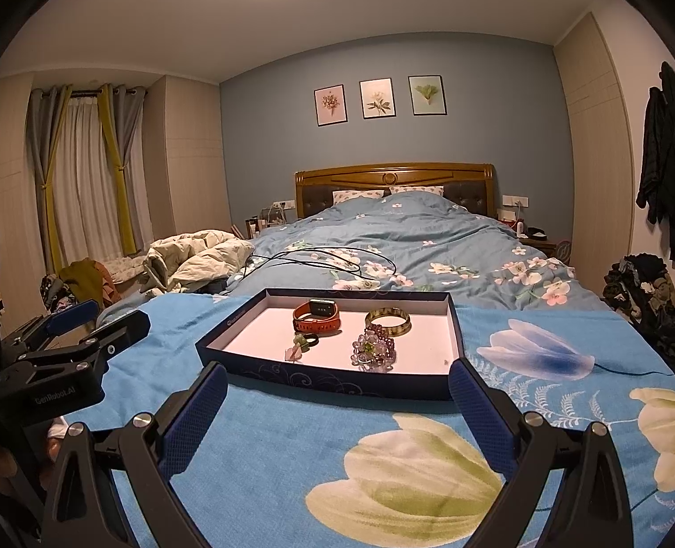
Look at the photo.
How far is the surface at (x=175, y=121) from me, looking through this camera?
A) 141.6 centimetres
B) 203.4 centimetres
B
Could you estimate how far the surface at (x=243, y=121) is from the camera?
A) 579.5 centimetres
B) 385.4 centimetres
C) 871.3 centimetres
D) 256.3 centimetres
D
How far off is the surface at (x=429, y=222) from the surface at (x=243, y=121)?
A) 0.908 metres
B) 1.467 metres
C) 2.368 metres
C
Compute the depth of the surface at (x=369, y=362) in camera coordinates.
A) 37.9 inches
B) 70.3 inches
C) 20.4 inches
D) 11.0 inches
D
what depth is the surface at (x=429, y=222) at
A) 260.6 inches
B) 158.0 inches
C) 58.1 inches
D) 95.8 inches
C
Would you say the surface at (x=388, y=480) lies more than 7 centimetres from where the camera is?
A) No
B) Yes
B
